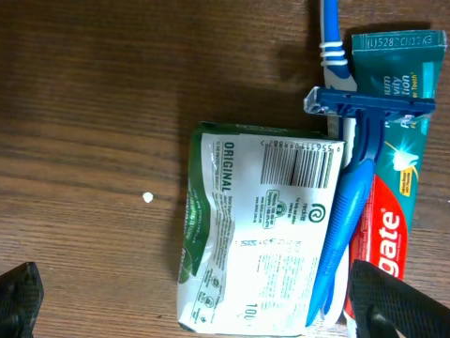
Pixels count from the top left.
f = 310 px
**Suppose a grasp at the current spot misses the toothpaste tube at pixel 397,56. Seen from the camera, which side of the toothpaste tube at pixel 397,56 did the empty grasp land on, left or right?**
left

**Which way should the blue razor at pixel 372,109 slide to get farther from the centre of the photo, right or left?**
right

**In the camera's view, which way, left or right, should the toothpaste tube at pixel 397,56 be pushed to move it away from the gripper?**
right

